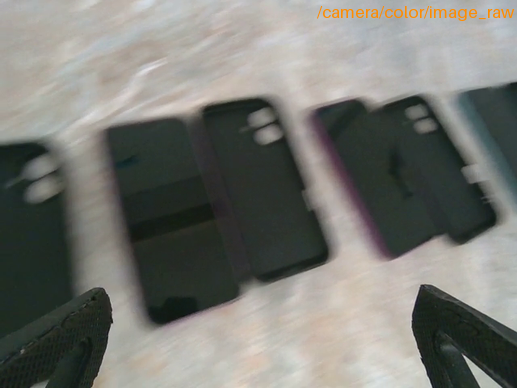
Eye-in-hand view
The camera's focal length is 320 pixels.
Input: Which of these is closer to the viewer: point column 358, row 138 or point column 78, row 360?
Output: point column 78, row 360
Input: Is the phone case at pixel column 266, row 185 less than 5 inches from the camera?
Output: nope
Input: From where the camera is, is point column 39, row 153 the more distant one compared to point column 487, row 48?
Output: nope
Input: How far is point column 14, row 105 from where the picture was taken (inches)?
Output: 9.0
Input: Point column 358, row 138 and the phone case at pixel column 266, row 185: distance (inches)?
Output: 4.0
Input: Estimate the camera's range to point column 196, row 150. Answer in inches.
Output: 9.5
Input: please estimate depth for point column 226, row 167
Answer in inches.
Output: 9.8
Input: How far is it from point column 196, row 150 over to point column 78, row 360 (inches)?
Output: 7.0
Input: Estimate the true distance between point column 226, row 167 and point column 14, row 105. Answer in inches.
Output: 6.3
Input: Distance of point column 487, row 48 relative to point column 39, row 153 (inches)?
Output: 20.7
